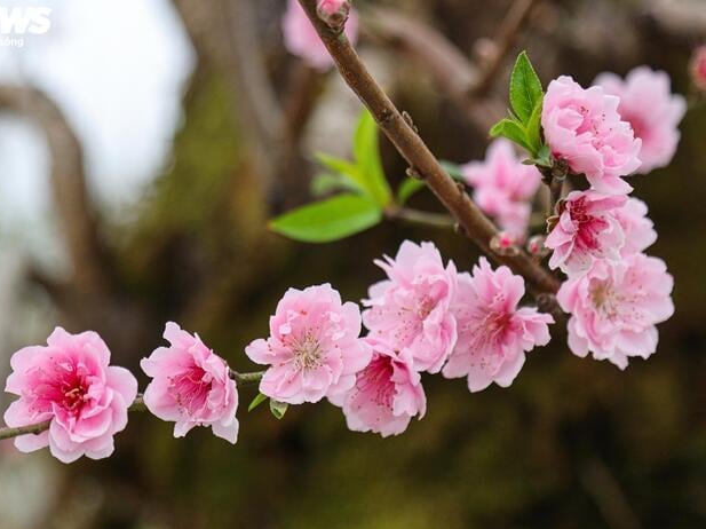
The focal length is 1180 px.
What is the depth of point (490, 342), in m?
0.342
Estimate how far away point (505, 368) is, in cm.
34.1
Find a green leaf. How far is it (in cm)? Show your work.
Pixel: (328, 219)
Opposite edges: (271, 229), (380, 211)
Span in the image = √((380 - 271)² + (229 - 211)²) = 110 px
Actual span ≈ 4.3 cm
Distance = focal length · actual span / span in the image = 1180 · 4.3 / 110 = 46.1 cm
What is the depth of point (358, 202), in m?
0.465
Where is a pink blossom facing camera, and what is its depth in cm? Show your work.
Pixel: (70, 396)
Opposite edges: (37, 346), (108, 456)
Span in the image = √((108 - 37)² + (456 - 346)²) = 131 px
Actual span ≈ 3.7 cm
Distance = focal length · actual span / span in the image = 1180 · 3.7 / 131 = 33.3 cm
